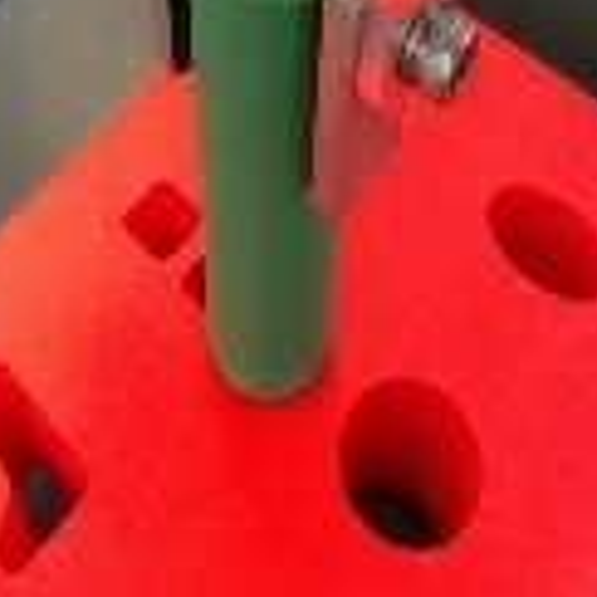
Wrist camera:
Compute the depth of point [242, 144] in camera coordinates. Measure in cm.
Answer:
Roughly 13.4 cm.
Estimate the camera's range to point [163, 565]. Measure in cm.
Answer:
17.7 cm or so.
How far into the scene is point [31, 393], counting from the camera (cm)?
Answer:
Somewhere near 19.3 cm.
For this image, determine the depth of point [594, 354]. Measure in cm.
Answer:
I'd say 20.7 cm.
